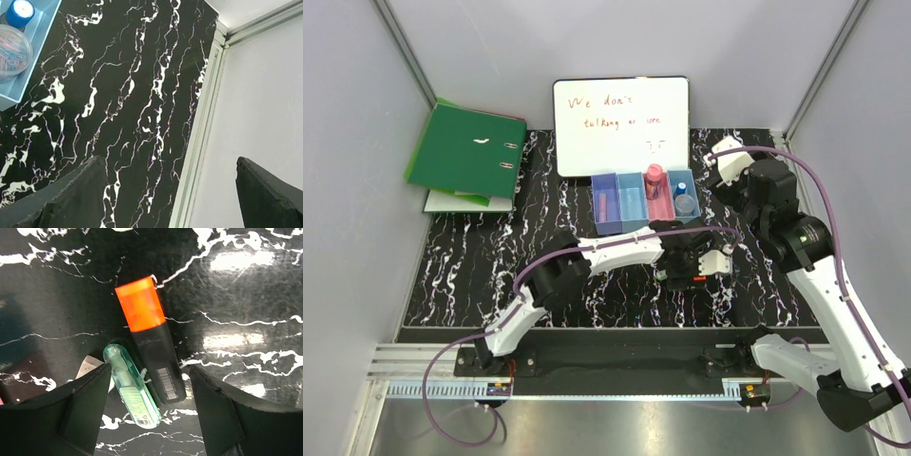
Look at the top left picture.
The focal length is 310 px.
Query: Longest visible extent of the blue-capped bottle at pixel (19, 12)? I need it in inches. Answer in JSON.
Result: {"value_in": 1.5}
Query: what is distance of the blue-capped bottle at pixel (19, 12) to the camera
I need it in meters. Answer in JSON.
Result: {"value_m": 0.372}
